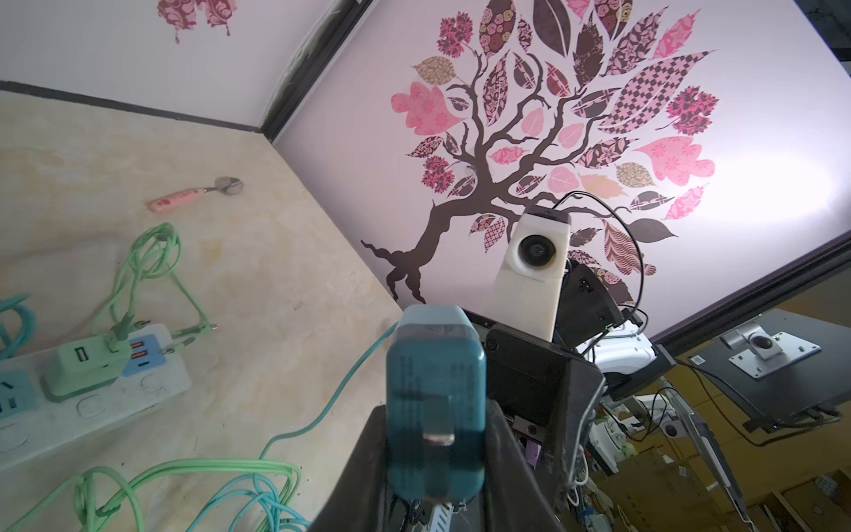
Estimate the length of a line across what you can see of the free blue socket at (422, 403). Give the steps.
Real size ≈ 2.5 cm
Edge pixels: (387, 403), (485, 403)
Size in pixels = 485 − 387 = 98 px
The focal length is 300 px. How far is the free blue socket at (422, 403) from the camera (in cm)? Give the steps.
Distance = focal length × real size ÷ size in pixels = 300 × 2.5 ÷ 98 = 7.7 cm
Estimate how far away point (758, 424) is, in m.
0.471
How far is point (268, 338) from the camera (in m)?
0.451
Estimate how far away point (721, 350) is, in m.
0.685
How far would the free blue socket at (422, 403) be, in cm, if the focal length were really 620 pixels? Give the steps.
Distance = focal length × real size ÷ size in pixels = 620 × 2.5 ÷ 98 = 15.8 cm
